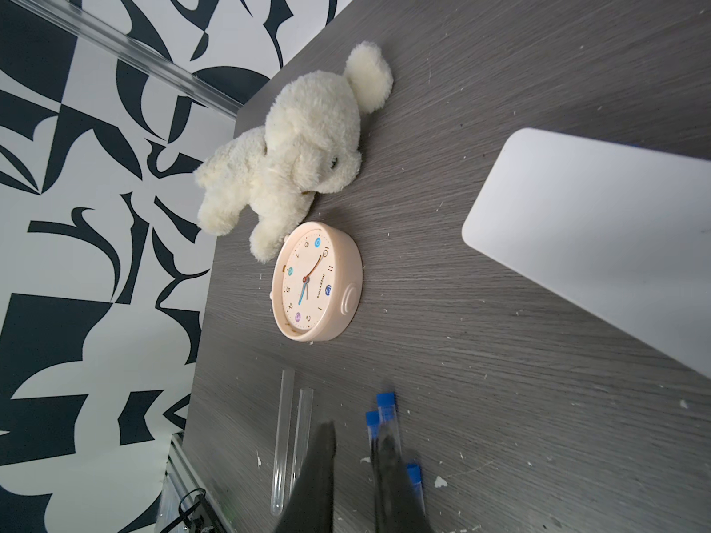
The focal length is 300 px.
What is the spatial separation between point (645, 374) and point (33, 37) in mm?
913

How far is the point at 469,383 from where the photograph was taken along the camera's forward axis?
0.213 meters

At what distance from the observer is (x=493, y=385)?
20.1cm

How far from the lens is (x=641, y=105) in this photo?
16.6 centimetres

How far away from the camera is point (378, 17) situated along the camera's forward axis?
36.9 cm

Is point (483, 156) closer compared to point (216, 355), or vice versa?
point (483, 156)

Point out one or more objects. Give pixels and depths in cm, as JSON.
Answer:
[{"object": "clock", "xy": [317, 282], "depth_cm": 31.3}]

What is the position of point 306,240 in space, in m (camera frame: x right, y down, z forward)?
(-0.055, -0.028, 0.343)

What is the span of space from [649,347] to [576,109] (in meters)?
0.140

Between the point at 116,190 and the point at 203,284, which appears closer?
the point at 116,190

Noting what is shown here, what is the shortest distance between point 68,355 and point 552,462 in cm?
73.9

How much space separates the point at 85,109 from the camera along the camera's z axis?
1.902 feet

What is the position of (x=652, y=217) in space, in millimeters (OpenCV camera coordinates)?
(119, -18, 115)

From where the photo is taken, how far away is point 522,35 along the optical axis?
22.6cm

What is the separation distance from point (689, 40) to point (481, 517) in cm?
28.8

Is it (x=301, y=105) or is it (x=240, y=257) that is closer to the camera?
(x=301, y=105)

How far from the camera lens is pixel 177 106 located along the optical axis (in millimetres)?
680

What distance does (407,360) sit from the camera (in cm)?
25.4
